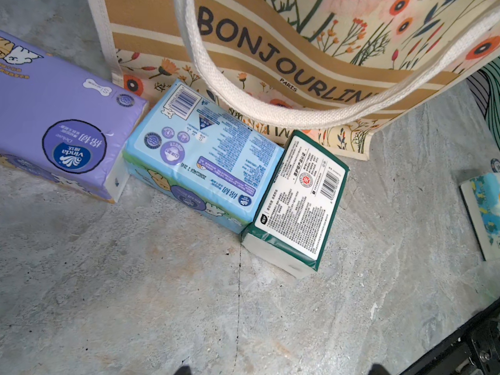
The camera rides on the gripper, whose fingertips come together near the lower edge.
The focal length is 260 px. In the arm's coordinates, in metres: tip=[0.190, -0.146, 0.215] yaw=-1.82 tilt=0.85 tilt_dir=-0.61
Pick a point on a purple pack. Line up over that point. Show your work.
Purple pack: pixel (15, 104)
Spot straight below the gripper: (209, 333)
Gap right in the picture: about -0.178 m
Gap up in the picture: about 0.178 m
Picture right, in the arm's axes = (cos(yaw), sin(yaw)) = (cos(-1.82), sin(-1.82)) = (-0.247, -0.969)
Picture up, in the arm's axes = (-sin(yaw), cos(yaw)) = (0.969, -0.247)
Move = gap right * picture right + gap up * picture up = -0.178 * (-0.247, -0.969) + 0.178 * (0.969, -0.247) = (0.216, 0.129) m
Goal = tip + move = (0.190, -0.146) + (0.216, 0.129) = (0.406, -0.017) m
Length of the move = sqrt(0.216^2 + 0.129^2) = 0.252 m
Lined up before moving (within 0.02 m)? 0.252 >= 0.02, so no
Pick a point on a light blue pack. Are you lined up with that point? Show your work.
Light blue pack: pixel (193, 151)
Spot straight below the gripper: (209, 333)
Gap right in the picture: about -0.036 m
Gap up in the picture: about 0.164 m
Picture right, in the arm's axes = (cos(yaw), sin(yaw)) = (cos(-1.82), sin(-1.82)) = (-0.247, -0.969)
Picture up, in the arm's axes = (-sin(yaw), cos(yaw)) = (0.969, -0.247)
Move = gap right * picture right + gap up * picture up = -0.036 * (-0.247, -0.969) + 0.164 * (0.969, -0.247) = (0.168, -0.006) m
Goal = tip + move = (0.190, -0.146) + (0.168, -0.006) = (0.358, -0.152) m
Length of the move = sqrt(0.168^2 + (-0.006)^2) = 0.168 m
Lined up (within 0.02 m)? 0.168 >= 0.02, so no
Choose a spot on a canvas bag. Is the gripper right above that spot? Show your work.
Canvas bag: pixel (315, 48)
Spot straight below the gripper: (209, 333)
Gap right in the picture: about 0.052 m
Gap up in the picture: about 0.218 m
Picture right, in the arm's axes = (cos(yaw), sin(yaw)) = (cos(-1.82), sin(-1.82)) = (-0.247, -0.969)
Picture up, in the arm's axes = (-sin(yaw), cos(yaw)) = (0.969, -0.247)
Move = gap right * picture right + gap up * picture up = 0.052 * (-0.247, -0.969) + 0.218 * (0.969, -0.247) = (0.198, -0.104) m
Goal = tip + move = (0.190, -0.146) + (0.198, -0.104) = (0.388, -0.250) m
Length of the move = sqrt(0.198^2 + (-0.104)^2) = 0.224 m
Lined up (within 0.02 m)? 0.224 >= 0.02, so no
